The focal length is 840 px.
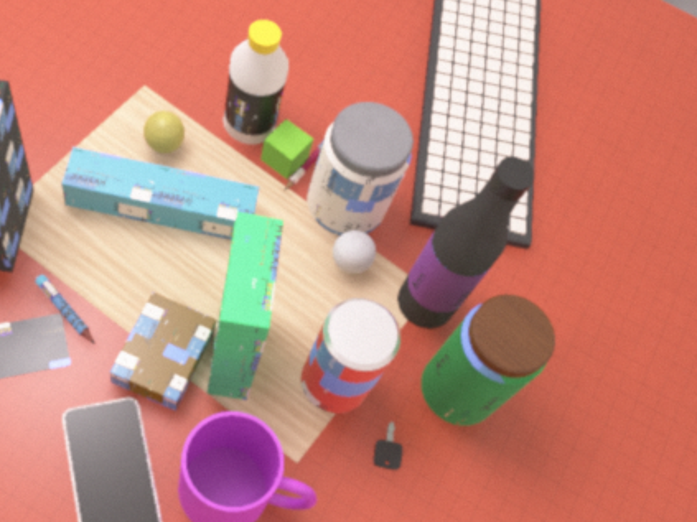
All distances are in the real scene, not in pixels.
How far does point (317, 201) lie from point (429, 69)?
24.3 cm

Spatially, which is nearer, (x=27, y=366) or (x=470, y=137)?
(x=27, y=366)

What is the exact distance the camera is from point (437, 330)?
2.798ft

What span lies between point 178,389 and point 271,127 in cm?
31.3

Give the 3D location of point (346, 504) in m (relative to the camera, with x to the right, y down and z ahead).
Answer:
(-0.001, 0.221, 0.748)

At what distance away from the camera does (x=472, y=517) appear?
76.8cm

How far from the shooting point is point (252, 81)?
0.829 meters

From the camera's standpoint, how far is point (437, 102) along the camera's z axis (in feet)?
3.180

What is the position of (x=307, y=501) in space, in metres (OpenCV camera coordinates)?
(-0.033, 0.197, 0.673)

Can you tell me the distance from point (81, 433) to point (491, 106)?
1.890 ft

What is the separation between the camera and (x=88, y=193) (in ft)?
2.642

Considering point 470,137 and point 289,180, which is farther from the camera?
point 470,137

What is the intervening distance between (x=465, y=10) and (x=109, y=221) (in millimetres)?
500

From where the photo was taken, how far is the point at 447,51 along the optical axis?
1008 millimetres

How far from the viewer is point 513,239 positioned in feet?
2.978

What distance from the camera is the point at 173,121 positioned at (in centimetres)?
85.5
